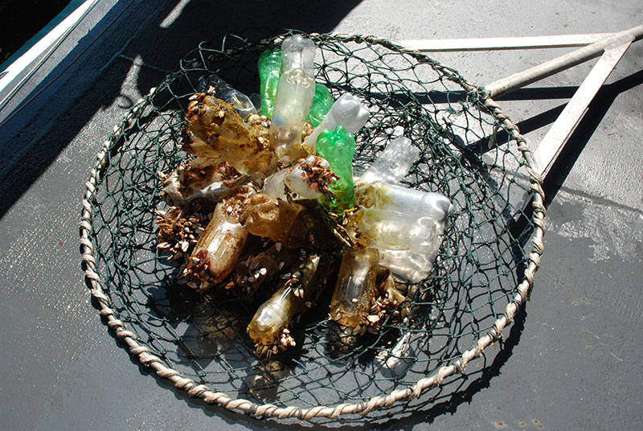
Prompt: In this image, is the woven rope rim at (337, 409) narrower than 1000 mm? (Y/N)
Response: Y

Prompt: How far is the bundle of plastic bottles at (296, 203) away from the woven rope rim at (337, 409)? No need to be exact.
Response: 338 mm

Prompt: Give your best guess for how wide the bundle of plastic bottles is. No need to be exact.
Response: 530 mm

